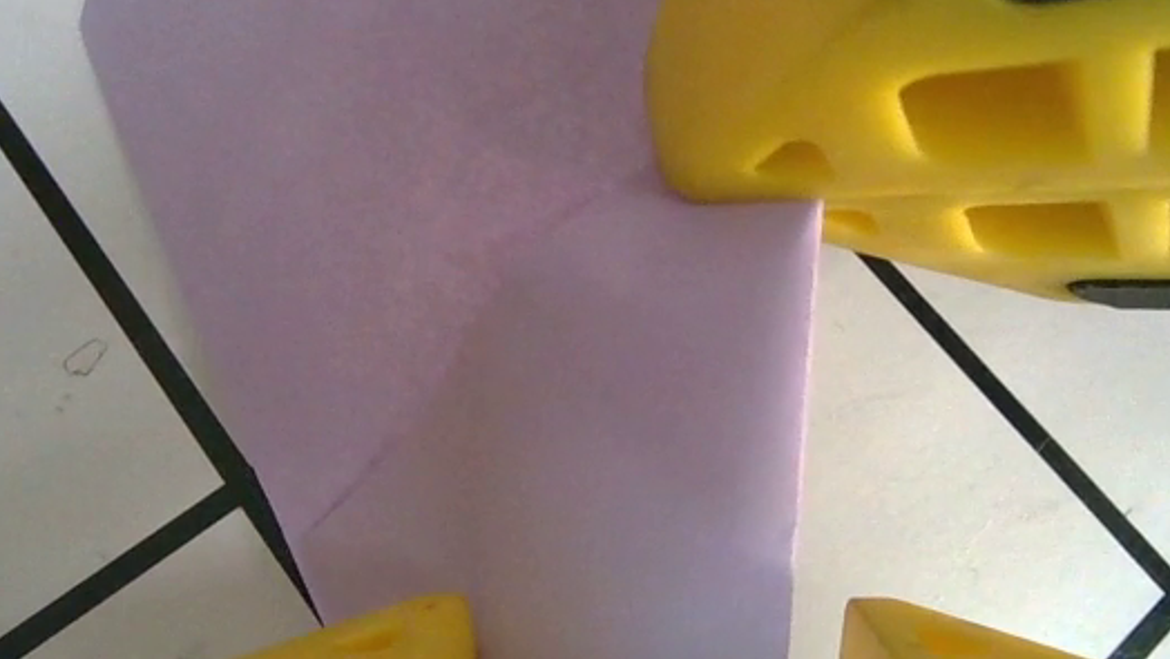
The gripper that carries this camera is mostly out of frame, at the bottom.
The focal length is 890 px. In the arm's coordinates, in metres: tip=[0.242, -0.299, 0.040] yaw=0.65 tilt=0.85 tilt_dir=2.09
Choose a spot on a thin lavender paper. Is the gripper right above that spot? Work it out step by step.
Thin lavender paper: at (510, 371)
Going straight down, the gripper lands at: (656, 641)
Offset right in the image ≈ -0.017 m
Offset up in the image ≈ 0.031 m
Image right, in the arm's axes = (cos(yaw), sin(yaw)) = (cos(0.65), sin(0.65)) = (0.796, 0.605)
Image up, in the arm's axes = (-sin(yaw), cos(yaw)) = (-0.605, 0.796)
Move = offset right × image right + offset up × image up = -0.017 × (0.796, 0.605) + 0.031 × (-0.605, 0.796) = (-0.032, 0.014) m
Goal = tip + move = (0.242, -0.299) + (-0.032, 0.014) = (0.210, -0.285) m
Length of the move = √((-0.032)² + 0.014²) = 0.035 m
Lined up (within 0.02 m)? 0.035 ≥ 0.02, so no
